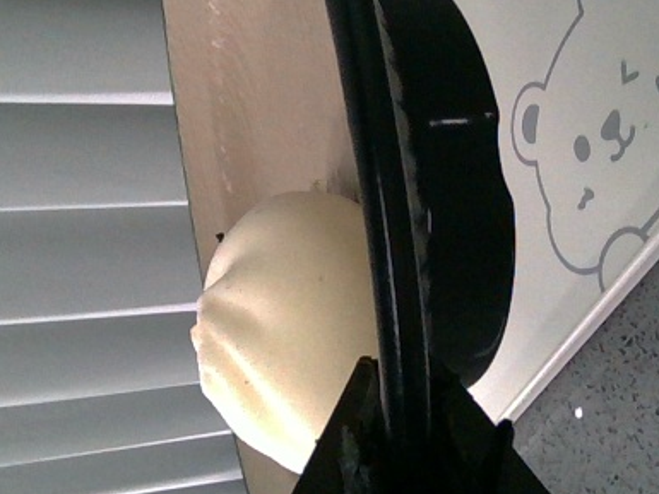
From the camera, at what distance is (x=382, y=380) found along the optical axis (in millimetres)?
78

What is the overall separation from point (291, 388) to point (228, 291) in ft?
0.080

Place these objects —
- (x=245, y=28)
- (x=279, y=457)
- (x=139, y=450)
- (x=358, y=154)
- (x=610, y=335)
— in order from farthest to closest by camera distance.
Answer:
(x=139, y=450) > (x=610, y=335) > (x=245, y=28) > (x=279, y=457) > (x=358, y=154)

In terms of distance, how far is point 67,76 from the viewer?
49.9 centimetres

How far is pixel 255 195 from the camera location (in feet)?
0.769

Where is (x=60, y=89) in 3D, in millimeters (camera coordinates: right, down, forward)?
(-200, -117, 499)

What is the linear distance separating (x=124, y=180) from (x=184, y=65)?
37.7 cm

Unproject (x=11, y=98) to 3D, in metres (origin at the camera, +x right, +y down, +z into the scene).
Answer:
(-0.235, -0.110, 0.495)

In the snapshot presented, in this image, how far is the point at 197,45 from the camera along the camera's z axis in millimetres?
233

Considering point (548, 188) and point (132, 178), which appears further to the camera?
point (132, 178)

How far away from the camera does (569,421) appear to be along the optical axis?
26.5cm

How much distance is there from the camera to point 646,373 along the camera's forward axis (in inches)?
8.67

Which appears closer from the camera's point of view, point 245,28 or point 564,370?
point 245,28

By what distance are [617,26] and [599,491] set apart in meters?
0.163

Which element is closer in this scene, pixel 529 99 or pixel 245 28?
pixel 245 28

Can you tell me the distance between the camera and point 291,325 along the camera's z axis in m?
0.125

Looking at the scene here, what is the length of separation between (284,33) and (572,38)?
117mm

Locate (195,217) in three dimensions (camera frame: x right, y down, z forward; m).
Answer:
(-0.052, -0.011, 0.265)

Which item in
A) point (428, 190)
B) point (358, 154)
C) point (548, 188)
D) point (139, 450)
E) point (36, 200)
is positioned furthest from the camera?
point (139, 450)

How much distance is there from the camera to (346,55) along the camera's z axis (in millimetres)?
68

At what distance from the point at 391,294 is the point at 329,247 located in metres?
0.057

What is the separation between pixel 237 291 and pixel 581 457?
0.183m

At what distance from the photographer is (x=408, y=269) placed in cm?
7.2
